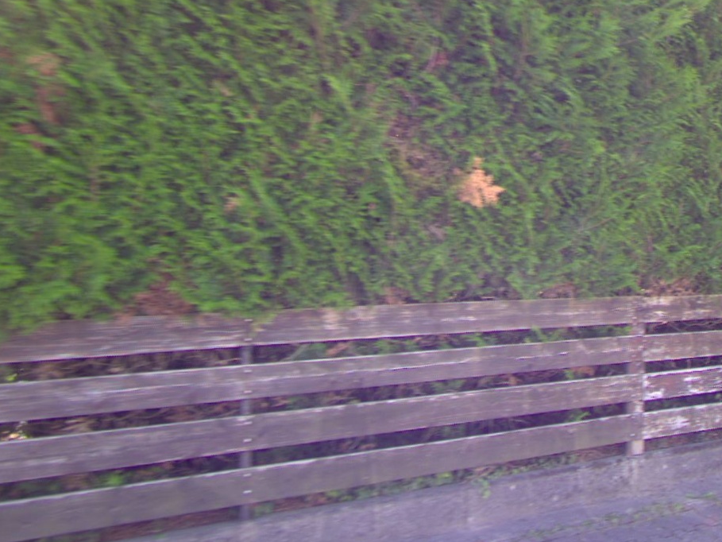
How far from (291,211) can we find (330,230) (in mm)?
178

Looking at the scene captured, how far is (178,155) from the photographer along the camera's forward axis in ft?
10.1

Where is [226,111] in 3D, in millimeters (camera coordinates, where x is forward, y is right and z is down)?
(3126, -515, -599)

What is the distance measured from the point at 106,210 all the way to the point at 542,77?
1869 mm

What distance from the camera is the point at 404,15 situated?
322 cm

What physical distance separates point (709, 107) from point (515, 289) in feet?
4.98

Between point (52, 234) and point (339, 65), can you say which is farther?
point (339, 65)

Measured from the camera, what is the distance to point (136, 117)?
295 cm

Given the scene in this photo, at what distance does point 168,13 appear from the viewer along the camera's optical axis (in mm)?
2907

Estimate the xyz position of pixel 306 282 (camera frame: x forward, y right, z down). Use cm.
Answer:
(332, -22, 4)

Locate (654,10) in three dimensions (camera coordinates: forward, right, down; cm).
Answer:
(357, 141, -121)

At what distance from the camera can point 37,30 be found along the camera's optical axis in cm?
272

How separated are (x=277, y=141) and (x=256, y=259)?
469 mm

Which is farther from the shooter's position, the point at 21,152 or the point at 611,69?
the point at 611,69

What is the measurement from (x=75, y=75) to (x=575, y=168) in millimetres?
2286

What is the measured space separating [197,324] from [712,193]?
111 inches

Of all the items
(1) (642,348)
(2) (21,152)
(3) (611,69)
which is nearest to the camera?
(2) (21,152)

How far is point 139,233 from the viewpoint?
3.06 meters

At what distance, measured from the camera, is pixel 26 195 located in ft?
9.49

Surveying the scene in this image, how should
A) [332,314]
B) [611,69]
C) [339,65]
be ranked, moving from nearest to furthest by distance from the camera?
[339,65] → [332,314] → [611,69]

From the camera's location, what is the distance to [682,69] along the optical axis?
3978mm

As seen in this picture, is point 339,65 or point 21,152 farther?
point 339,65

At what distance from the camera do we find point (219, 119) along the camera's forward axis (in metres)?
3.13
